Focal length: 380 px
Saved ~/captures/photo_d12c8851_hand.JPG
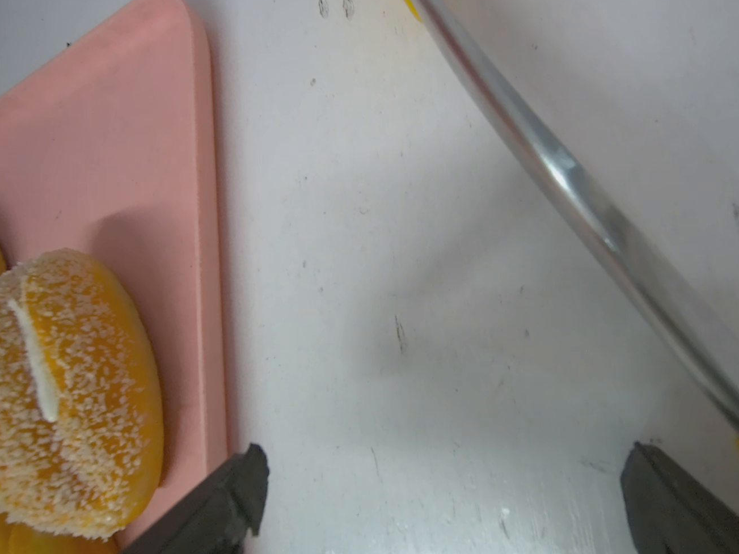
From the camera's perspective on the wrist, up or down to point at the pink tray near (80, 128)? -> Up.
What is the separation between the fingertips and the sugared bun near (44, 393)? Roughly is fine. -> 13 cm.
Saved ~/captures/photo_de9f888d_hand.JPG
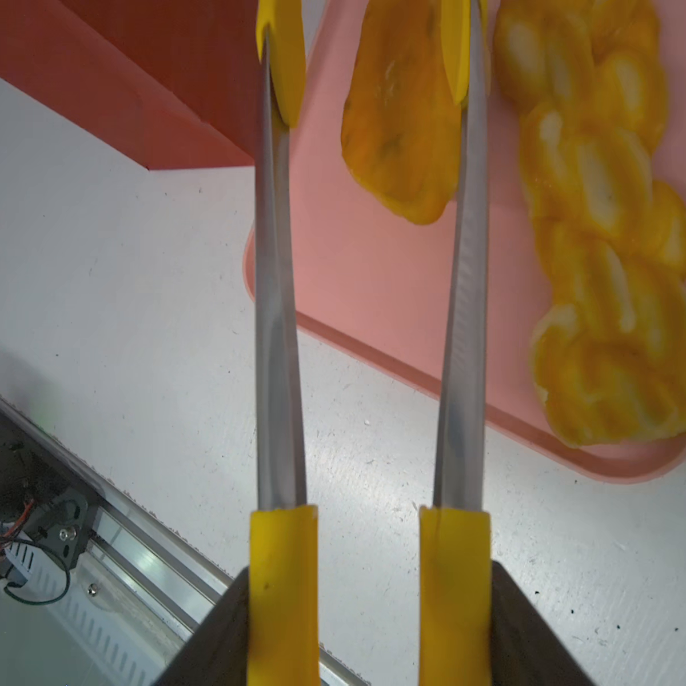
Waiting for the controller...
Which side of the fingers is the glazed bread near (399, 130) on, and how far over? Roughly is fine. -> Right 2 cm.
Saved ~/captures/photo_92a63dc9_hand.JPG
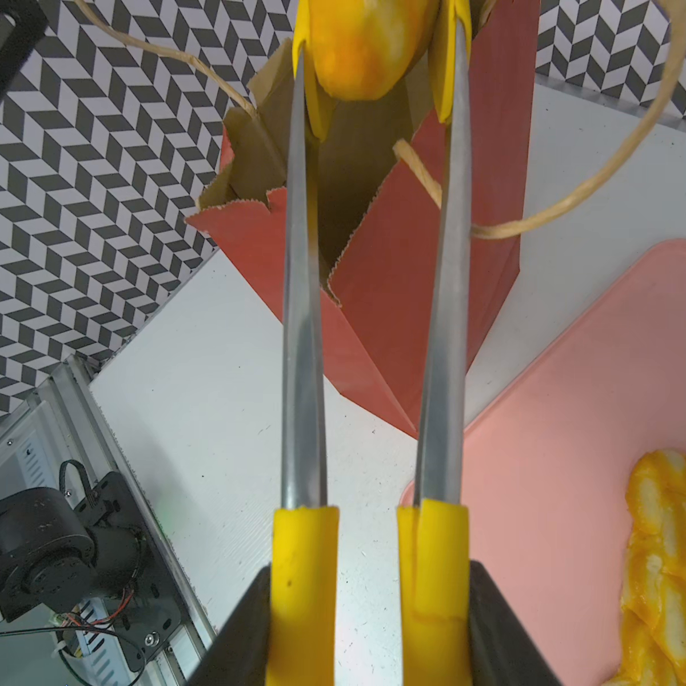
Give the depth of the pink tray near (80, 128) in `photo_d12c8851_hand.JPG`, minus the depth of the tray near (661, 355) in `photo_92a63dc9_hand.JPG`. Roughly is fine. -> -13 cm.
